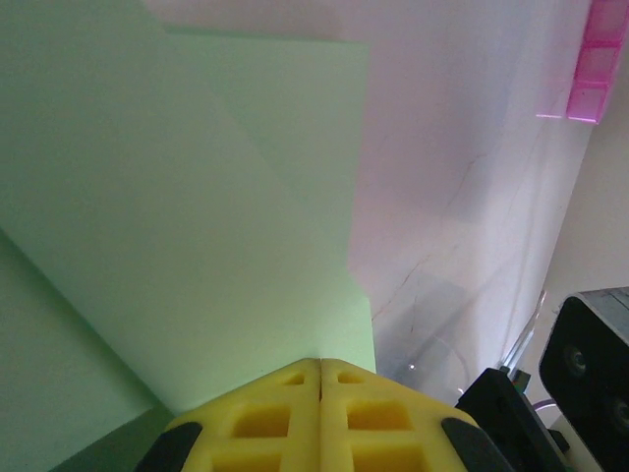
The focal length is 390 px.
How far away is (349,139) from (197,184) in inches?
1.79

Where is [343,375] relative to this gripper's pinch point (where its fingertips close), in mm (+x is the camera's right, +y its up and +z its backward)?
(4, 5, 11)

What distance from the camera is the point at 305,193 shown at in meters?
0.088

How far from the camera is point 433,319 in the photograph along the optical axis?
0.193 m

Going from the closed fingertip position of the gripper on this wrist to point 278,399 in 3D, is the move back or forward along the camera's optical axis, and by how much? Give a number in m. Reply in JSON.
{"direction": "back", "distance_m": 0.022}

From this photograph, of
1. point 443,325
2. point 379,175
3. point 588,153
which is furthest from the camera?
point 588,153

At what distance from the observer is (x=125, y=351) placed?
0.062 metres

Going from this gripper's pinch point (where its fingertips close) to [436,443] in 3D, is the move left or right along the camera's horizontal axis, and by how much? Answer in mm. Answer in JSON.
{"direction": "right", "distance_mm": 17}

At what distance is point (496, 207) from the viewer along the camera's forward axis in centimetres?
22.4

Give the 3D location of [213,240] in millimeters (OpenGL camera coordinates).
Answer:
(-18, -1, -67)

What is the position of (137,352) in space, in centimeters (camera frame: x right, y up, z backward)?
(-2.9, -1.9, -6.3)

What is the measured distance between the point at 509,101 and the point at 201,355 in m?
0.184

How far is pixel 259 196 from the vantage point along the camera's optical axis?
0.073 metres

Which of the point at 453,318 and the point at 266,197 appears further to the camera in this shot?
the point at 453,318

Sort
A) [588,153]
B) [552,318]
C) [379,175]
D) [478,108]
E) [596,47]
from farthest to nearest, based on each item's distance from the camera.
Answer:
[552,318] > [588,153] > [596,47] > [478,108] > [379,175]

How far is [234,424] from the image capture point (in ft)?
0.220

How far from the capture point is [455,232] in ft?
0.588

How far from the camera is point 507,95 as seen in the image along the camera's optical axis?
180 millimetres

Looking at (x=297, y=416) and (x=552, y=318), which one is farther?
(x=552, y=318)

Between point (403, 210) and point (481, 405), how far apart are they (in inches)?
3.72

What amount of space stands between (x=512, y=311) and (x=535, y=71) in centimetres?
27.2

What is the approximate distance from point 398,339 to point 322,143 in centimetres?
10.5

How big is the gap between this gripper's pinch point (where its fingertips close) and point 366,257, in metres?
0.041

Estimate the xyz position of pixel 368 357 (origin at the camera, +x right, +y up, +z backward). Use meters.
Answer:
(0.017, -0.040, -0.125)

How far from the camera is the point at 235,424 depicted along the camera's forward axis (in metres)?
0.068

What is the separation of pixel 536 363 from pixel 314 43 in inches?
28.81

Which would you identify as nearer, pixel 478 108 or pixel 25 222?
pixel 25 222
